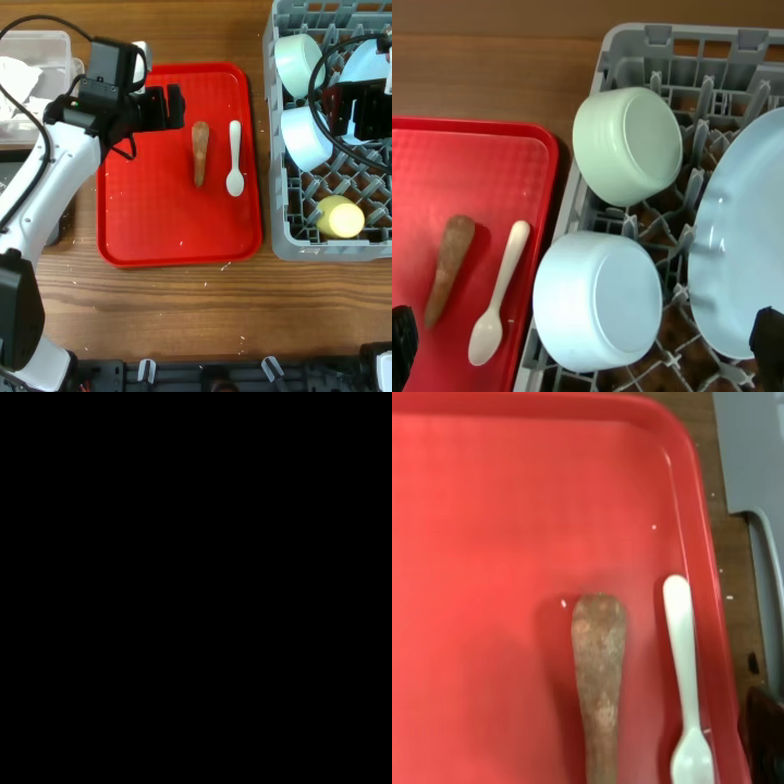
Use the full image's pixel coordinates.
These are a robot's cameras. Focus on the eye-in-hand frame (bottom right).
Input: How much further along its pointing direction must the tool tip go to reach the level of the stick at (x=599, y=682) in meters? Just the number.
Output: 0.103
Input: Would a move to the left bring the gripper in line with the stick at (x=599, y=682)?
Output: No.
